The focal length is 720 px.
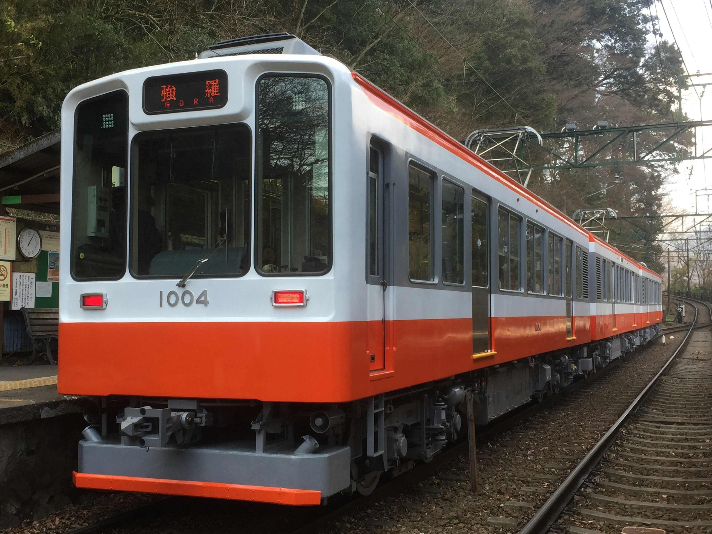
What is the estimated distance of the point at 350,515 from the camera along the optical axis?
528 centimetres

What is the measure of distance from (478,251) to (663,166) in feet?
122

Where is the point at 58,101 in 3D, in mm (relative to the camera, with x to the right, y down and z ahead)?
(-5004, -2787, 12117)

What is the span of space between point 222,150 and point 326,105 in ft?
2.39

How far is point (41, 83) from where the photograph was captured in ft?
38.7

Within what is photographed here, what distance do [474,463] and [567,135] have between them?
15.8 metres

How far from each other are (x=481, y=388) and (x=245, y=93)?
4.38m

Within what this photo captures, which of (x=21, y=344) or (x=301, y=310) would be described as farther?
(x=21, y=344)

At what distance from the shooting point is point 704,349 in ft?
87.1

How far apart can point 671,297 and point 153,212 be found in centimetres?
8174

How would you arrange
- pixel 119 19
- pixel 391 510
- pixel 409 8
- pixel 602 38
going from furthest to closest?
pixel 602 38 → pixel 409 8 → pixel 119 19 → pixel 391 510

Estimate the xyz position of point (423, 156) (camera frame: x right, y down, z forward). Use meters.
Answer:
(0.52, -0.86, 5.57)

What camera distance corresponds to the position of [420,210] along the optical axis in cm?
549

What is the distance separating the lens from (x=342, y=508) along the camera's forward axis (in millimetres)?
5238

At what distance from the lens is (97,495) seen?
5879 millimetres

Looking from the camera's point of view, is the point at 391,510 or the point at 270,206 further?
the point at 391,510

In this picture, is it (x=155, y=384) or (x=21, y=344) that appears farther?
(x=21, y=344)

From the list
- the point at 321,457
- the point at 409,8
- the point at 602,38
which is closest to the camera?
the point at 321,457

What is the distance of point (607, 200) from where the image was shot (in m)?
40.7

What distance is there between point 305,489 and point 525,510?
2338 mm

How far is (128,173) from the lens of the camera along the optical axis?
473 cm

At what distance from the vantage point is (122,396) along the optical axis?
4.85 m

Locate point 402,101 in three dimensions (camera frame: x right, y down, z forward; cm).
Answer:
(121, -432, 1878)
